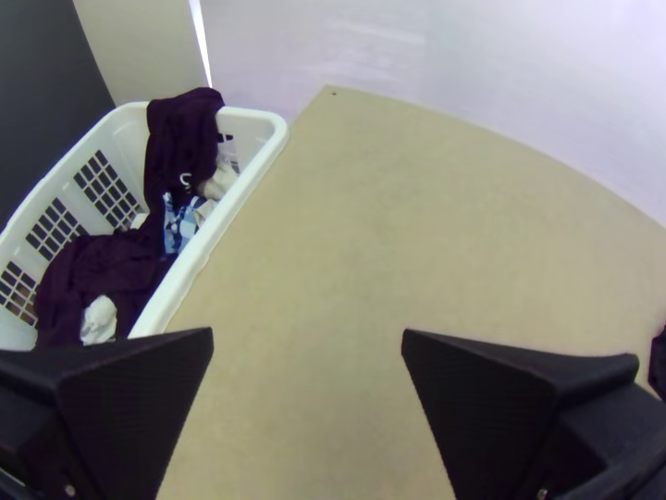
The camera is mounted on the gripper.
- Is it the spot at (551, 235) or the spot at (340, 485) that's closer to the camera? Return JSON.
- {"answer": "spot at (340, 485)"}
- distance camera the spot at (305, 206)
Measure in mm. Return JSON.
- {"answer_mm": 336}
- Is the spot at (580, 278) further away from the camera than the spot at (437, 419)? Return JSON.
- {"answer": true}
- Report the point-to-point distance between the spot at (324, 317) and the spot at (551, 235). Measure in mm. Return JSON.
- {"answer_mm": 295}
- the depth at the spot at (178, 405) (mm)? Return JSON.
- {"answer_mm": 76}
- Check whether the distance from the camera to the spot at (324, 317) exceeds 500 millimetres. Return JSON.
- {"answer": false}
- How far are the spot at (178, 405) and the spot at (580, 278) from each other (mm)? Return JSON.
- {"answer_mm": 407}
